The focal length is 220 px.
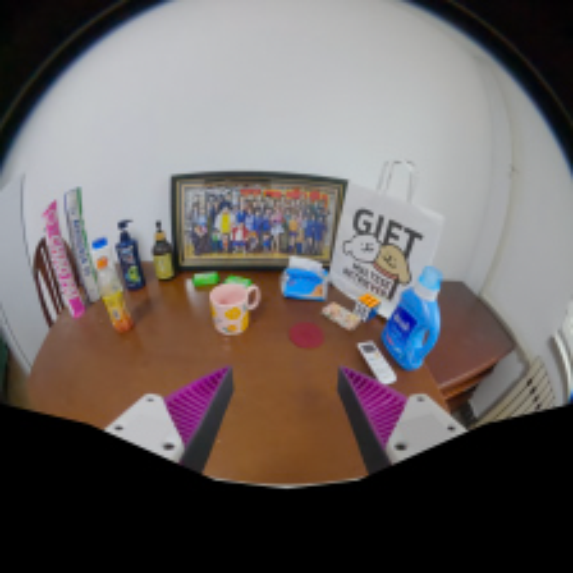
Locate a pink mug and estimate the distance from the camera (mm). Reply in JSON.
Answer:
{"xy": [234, 308], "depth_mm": 496}

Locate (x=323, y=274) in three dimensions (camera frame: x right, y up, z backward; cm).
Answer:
(10.8, 3.1, -66.9)

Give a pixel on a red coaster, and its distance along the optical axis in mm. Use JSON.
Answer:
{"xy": [305, 331], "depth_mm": 571}

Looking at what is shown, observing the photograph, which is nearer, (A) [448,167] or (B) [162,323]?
(B) [162,323]

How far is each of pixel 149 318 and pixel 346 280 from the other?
24.32 inches

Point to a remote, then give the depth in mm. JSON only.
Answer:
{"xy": [377, 361], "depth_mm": 476}

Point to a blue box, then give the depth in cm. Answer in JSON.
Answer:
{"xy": [305, 282], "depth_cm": 67.7}

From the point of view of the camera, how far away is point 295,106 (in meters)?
0.589

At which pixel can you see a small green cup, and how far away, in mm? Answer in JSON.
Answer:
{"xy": [211, 280], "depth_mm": 711}

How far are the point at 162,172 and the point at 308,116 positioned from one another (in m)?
0.559

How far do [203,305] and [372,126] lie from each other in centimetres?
87.7

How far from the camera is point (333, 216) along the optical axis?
774mm

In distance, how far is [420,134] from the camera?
656 mm

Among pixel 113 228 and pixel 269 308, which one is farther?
pixel 113 228

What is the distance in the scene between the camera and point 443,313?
785 mm

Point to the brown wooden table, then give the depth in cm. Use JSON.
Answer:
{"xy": [269, 384], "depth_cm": 42.5}

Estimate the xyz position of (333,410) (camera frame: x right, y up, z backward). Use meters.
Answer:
(0.089, -0.244, -0.380)

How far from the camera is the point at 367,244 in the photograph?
2.041 ft

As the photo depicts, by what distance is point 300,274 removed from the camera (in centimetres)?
66.5

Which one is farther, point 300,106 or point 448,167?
point 448,167

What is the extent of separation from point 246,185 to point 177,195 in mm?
242

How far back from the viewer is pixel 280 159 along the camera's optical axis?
69.5cm

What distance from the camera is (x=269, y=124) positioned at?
0.618 meters
